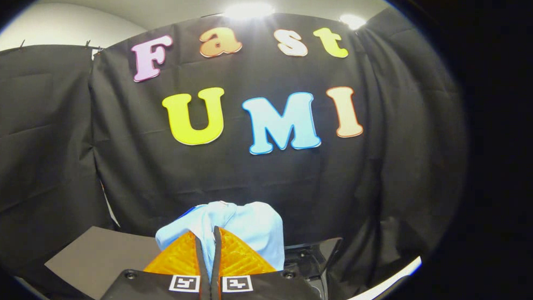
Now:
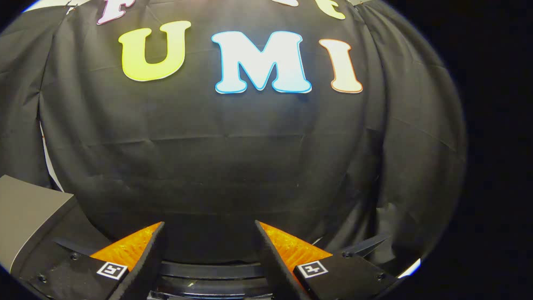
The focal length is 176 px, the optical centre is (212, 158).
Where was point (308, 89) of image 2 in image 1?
[318, 143]
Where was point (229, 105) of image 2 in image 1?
[261, 162]
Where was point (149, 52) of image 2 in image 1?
[193, 118]
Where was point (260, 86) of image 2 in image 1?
[282, 146]
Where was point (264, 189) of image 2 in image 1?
[290, 219]
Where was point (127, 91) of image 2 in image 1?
[179, 152]
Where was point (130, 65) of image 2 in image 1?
[179, 131]
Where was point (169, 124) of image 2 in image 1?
[216, 178]
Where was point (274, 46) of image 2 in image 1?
[291, 110]
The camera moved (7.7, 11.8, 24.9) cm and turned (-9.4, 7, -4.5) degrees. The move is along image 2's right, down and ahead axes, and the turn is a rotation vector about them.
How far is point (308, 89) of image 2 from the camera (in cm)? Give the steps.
Same point in image 1: (318, 143)
Lens distortion: too large to triangulate
Depth ≈ 54.1 cm
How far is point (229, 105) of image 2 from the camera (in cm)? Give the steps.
Same point in image 1: (261, 162)
Lens distortion: too large to triangulate
Depth ≈ 61.6 cm
